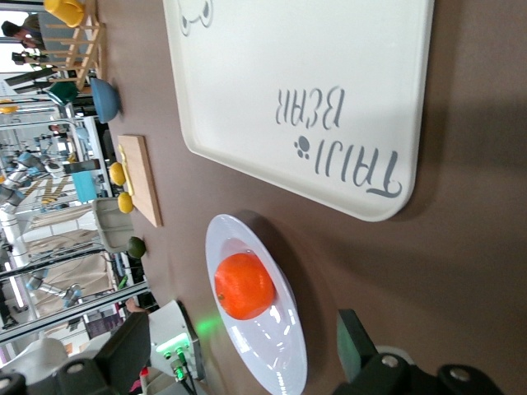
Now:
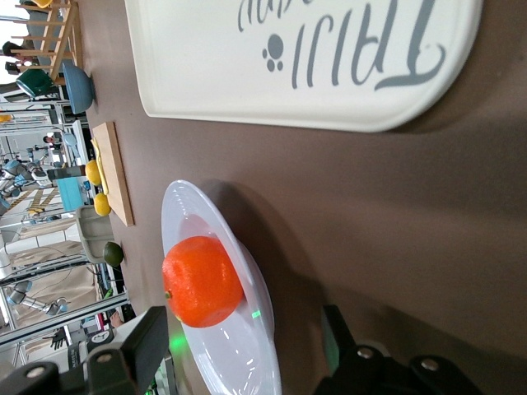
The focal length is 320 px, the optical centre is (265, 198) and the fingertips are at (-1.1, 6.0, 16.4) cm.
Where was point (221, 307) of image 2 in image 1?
[258, 306]
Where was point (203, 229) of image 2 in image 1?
[243, 247]
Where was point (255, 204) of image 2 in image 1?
[284, 234]
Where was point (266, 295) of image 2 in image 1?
[293, 298]
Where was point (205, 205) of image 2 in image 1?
[249, 236]
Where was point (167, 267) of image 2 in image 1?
[220, 277]
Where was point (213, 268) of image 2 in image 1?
[254, 279]
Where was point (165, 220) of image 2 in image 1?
[210, 239]
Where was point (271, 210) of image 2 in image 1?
[296, 240]
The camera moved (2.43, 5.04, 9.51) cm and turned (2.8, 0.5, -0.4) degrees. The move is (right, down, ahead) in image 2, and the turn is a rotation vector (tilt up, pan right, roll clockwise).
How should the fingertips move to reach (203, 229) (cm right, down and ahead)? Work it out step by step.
Match in image 1: (243, 247)
Lens distortion: small
Without the rotation = (243, 247) rotated by (-2.8, -0.5, 0.4) degrees = (240, 263)
Parallax in x = 240 - 203 = 37 px
Pixels from centre = 240 - 265 = -25 px
Depth = (focal length * move right - pixels from centre * move ahead) / parallax = (320 * 2.43 - (-25) * 9.51) / 37 = (777.6 - (-237.75)) / 37 = 1015.35 / 37 = 27.4 cm
Right of the camera = (x - centre x) * depth / focal length = (203 - 265) * 27.4 / 320 = -5.3 cm
Down from the camera = (y - centre y) * depth / focal length = (229 - 198) * 27.4 / 320 = 2.7 cm
From the fingertips = (right, down, depth) - fingertips = (-5.3, 2.7, 27.4) - (-1.1, 6.0, 16.4) = (-4.2, -3.3, 11.0) cm
Between the fingers? no
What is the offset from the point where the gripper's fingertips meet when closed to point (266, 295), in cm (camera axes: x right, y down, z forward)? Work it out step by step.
Match in image 1: (293, 298)
Lens distortion: small
Without the rotation = (293, 298) rotated by (-2.8, -0.5, 0.4) degrees = (290, 316)
Parallax in x = 290 - 266 = 24 px
Pixels from centre = 290 - 265 = 25 px
Depth = (focal length * move right - pixels from centre * move ahead) / parallax = (320 * 2.43 - 25 * 9.51) / 24 = (777.6 - 237.75) / 24 = 539.85 / 24 = 22.5 cm
Right of the camera = (x - centre x) * depth / focal length = (266 - 265) * 22.5 / 320 = 0.1 cm
Down from the camera = (y - centre y) * depth / focal length = (295 - 198) * 22.5 / 320 = 6.8 cm
From the fingertips = (right, down, depth) - fingertips = (0.1, 6.8, 22.5) - (-1.1, 6.0, 16.4) = (1.2, 0.8, 6.1) cm
Between the fingers? no
